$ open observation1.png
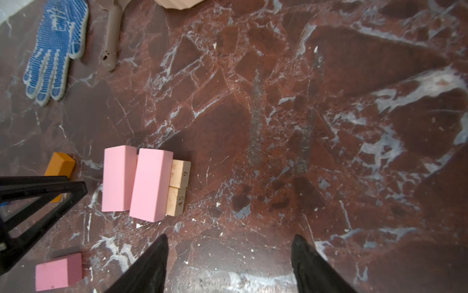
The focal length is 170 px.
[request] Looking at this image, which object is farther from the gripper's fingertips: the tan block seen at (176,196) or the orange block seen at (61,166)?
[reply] The orange block.
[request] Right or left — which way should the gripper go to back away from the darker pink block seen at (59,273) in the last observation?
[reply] Right.
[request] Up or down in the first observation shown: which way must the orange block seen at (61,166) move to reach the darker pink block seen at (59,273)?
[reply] Down.
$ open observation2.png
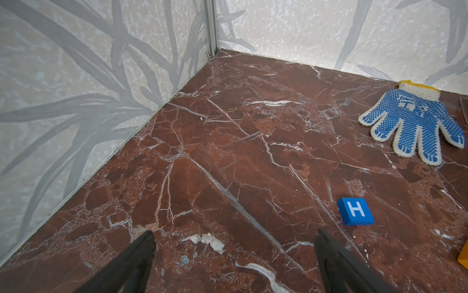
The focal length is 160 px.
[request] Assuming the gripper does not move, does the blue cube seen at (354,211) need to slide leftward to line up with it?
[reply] Yes.
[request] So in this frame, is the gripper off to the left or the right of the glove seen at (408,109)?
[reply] Left.
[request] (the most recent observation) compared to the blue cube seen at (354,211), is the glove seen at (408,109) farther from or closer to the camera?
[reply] Farther.
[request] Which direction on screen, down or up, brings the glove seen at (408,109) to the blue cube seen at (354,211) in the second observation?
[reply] Down.
